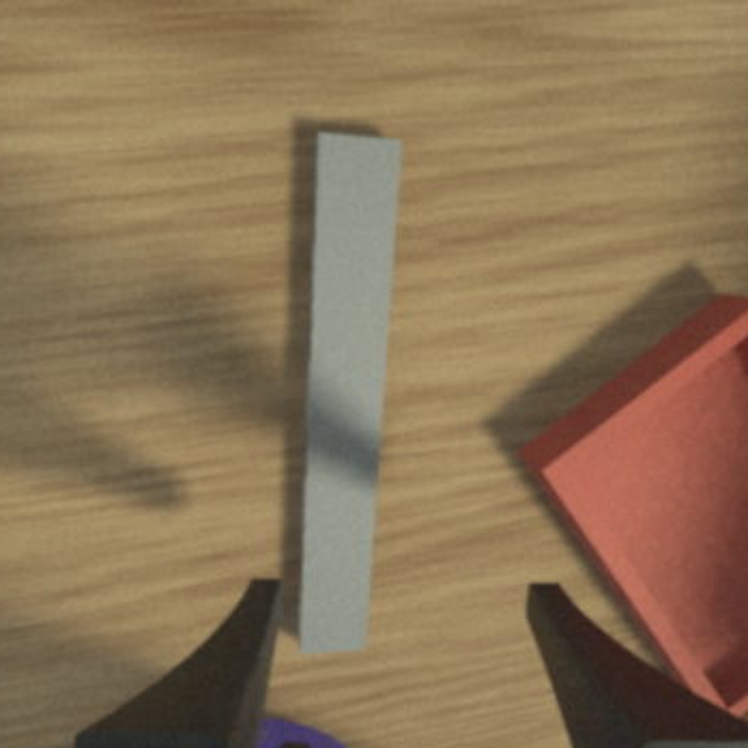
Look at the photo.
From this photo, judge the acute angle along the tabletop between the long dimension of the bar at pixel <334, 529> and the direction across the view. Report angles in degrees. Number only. 86
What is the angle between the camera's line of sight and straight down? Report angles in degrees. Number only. 18
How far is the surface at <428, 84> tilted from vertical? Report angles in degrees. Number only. 90
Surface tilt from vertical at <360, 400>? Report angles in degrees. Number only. 90
